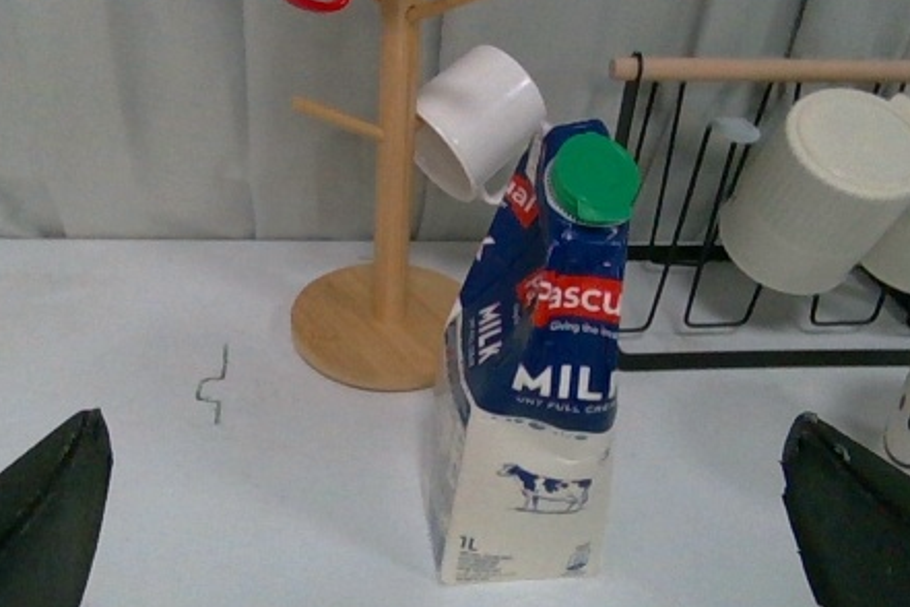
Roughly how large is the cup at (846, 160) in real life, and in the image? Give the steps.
Actual size ≈ 12.6 cm
Endpoints: (748, 275), (901, 97)
Size in the image = sqrt((901 - 748)^2 + (275 - 97)^2) = 235 px
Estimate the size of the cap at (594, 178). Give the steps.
Actual size ≈ 3.0 cm
Endpoints: (552, 164), (636, 193)
Size in the image = sqrt((636 - 552)^2 + (193 - 164)^2) = 89 px
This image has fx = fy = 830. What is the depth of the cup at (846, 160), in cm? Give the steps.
Distance from the camera = focal length * actual size / size in the image = 830 * 12.6 / 235 = 44.5 cm
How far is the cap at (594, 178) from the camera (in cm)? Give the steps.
Distance from the camera = focal length * actual size / size in the image = 830 * 3.0 / 89 = 28.0 cm
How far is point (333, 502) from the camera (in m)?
0.419
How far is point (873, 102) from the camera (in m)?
0.441
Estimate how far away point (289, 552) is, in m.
0.393
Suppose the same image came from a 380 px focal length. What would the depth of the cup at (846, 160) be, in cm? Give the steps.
Distance from the camera = focal length * actual size / size in the image = 380 * 12.6 / 235 = 20.4 cm
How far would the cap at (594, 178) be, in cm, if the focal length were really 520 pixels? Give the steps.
Distance from the camera = focal length * actual size / size in the image = 520 * 3.0 / 89 = 17.5 cm
